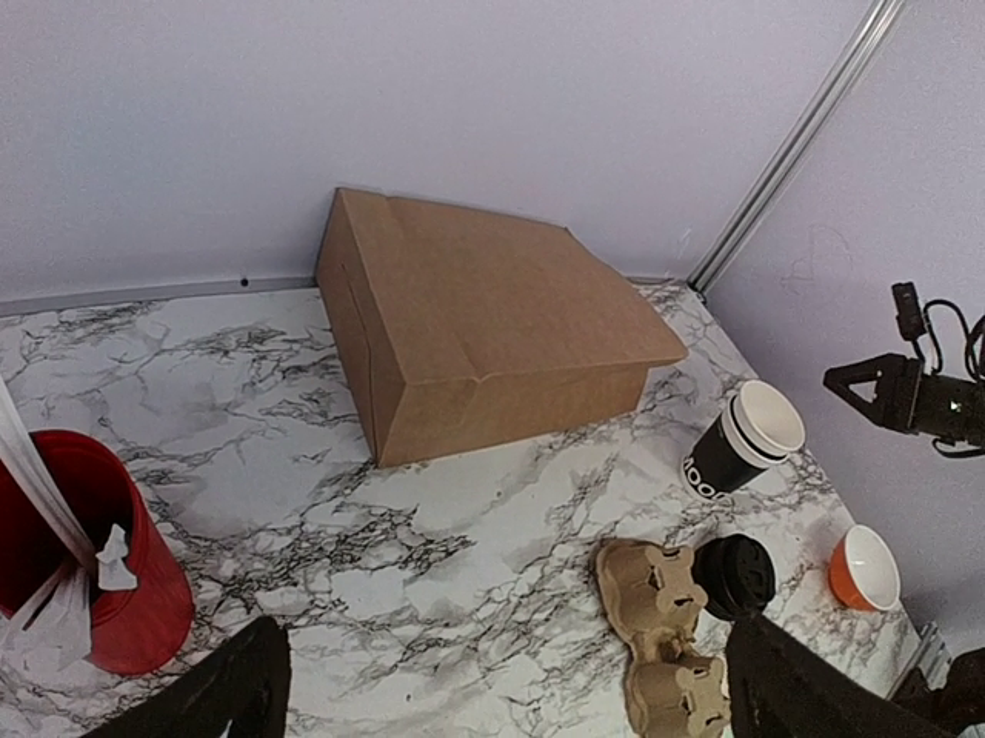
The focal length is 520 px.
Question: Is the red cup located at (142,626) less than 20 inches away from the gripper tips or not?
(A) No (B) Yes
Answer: B

